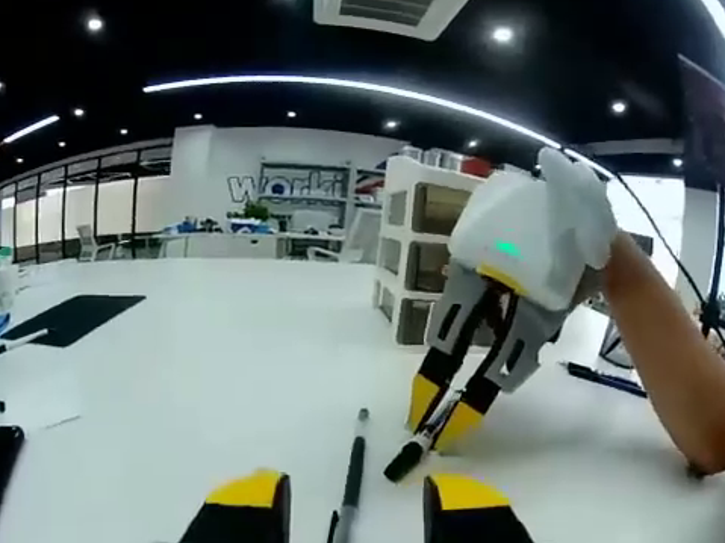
The spot at 194,247 is how far from the camera? (in m) Tell me briefly. Answer: That's 3.0 meters.
The spot at 214,245 is how far from the camera? (in m) Tell me briefly. Answer: That's 2.8 meters.
The spot at 351,321 is how far from the camera? (in m) Tell me briefly. Answer: That's 0.5 meters.
The spot at 239,226 is how far from the camera? (in m) Tell me briefly. Answer: That's 2.9 meters.
The spot at 196,117 is how far from the camera? (in m) Tell me briefly. Answer: That's 4.3 meters.
